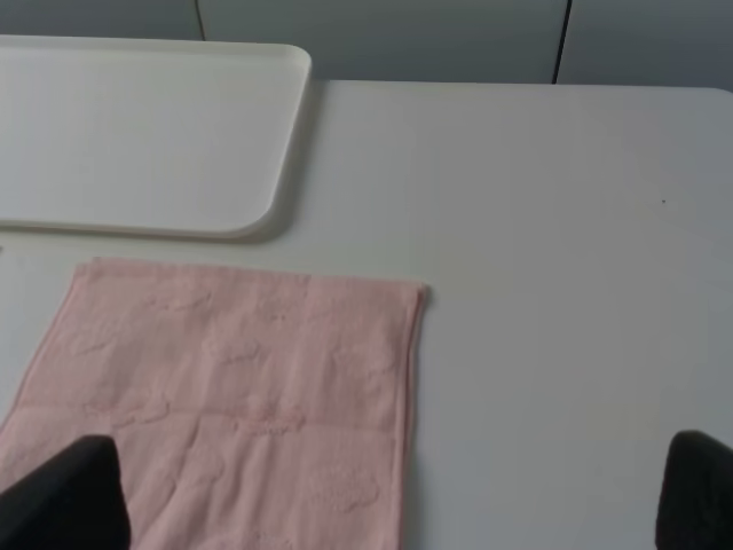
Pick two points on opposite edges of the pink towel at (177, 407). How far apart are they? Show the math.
Real size ≈ 23.5 cm
Endpoints: (18, 394), (409, 427)
Size in pixels = √((409 - 18)² + (427 - 394)²) = 392 px
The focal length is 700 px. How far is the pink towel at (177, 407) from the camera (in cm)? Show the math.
Depth = focal length × real size / size in pixels = 700 × 23.5 / 392 = 42.0 cm
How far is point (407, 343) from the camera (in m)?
0.445
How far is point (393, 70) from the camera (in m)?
0.720
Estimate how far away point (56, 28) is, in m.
0.733
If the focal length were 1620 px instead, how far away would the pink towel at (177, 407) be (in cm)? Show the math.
Depth = focal length × real size / size in pixels = 1620 × 23.5 / 392 = 97.1 cm
